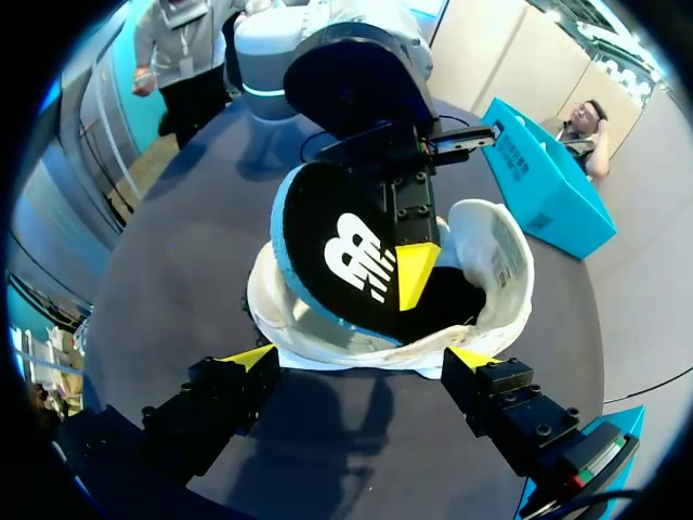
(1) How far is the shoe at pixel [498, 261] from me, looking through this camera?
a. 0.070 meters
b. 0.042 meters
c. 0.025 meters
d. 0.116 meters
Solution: d
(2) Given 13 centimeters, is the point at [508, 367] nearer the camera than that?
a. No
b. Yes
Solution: b
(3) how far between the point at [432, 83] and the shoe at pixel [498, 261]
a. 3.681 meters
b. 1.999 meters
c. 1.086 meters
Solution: b
